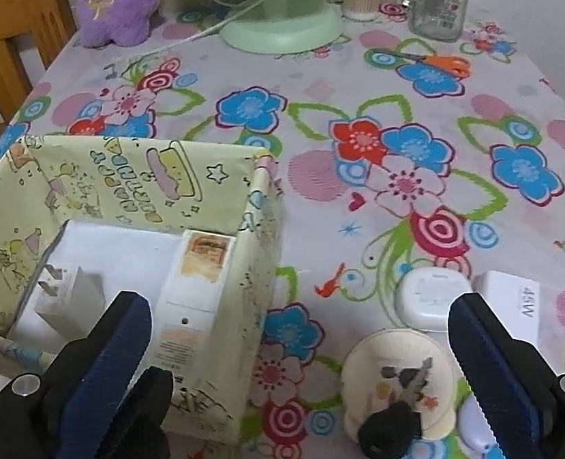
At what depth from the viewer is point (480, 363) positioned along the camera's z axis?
0.090 m

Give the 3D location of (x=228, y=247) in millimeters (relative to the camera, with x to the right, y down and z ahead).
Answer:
(-37, 13, 285)

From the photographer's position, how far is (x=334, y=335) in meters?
0.273

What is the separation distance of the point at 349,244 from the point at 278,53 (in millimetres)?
300

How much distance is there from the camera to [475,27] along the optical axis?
547 millimetres

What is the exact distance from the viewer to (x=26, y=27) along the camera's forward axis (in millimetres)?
563

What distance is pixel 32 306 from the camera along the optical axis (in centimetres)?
28.0

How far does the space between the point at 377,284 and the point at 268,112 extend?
22.0 cm

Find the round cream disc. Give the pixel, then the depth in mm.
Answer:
(401,382), 241 mm

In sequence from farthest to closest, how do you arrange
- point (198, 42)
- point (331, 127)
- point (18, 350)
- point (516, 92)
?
1. point (198, 42)
2. point (516, 92)
3. point (331, 127)
4. point (18, 350)

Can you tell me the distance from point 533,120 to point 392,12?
0.983 ft

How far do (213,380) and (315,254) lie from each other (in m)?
0.166

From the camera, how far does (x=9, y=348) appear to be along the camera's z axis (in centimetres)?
16.5

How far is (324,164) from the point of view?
14.62 inches

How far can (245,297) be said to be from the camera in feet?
0.645

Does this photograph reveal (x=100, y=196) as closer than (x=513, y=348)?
No

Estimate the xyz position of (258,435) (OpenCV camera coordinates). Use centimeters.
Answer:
(-1.5, 12.6, 23.4)

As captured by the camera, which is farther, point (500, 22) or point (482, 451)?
point (500, 22)
